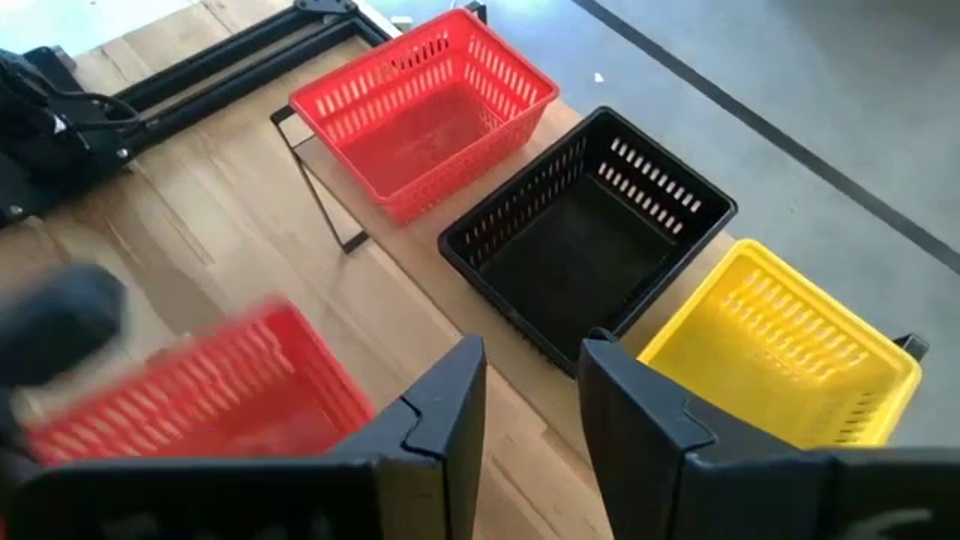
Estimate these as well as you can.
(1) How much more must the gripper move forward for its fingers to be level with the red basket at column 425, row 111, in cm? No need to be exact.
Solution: 34 centimetres
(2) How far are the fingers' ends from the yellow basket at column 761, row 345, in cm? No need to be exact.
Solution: 27 centimetres
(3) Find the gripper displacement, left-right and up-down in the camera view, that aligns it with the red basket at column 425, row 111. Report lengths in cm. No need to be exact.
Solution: 7 centimetres to the left / 4 centimetres up
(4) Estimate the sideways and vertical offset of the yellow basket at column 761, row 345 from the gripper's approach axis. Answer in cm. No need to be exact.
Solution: 17 centimetres to the right / 10 centimetres down
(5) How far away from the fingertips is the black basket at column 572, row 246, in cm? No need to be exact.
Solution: 25 centimetres
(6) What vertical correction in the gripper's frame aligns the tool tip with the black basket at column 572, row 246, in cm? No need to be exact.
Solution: 5 centimetres down
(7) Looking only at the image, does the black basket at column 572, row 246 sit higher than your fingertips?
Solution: yes
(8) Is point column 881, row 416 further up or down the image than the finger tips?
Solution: down
